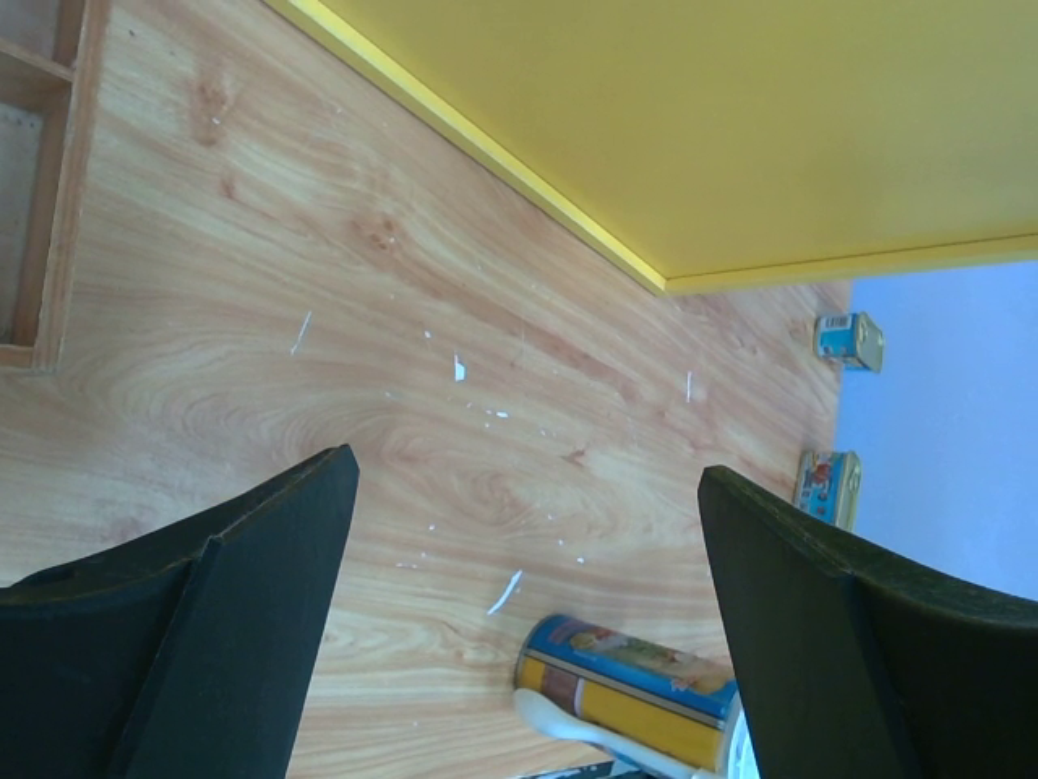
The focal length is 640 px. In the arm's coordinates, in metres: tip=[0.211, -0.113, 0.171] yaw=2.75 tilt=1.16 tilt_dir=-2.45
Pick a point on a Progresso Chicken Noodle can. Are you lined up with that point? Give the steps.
Progresso Chicken Noodle can: pixel (669, 698)
Where the gripper would land if it went straight down: (237, 451)
Gap right in the image ≈ 0.181 m
Gap up in the image ≈ -0.120 m
Image right, in the arm's axes = (cos(yaw), sin(yaw)) = (cos(2.75), sin(2.75)) = (-0.924, 0.382)
Image up, in the arm's axes = (-sin(yaw), cos(yaw)) = (-0.382, -0.924)
Move = gap right × image right + gap up × image up = 0.181 × (-0.924, 0.382) + (-0.120) × (-0.382, -0.924) = (-0.121, 0.180) m
New position = tip + move = (0.211, -0.113) + (-0.121, 0.180) = (0.090, 0.067) m
Length of the move = √((-0.121)² + 0.180²) = 0.217 m
Lined up (within 0.02 m)? 0.217 ≥ 0.02, so no
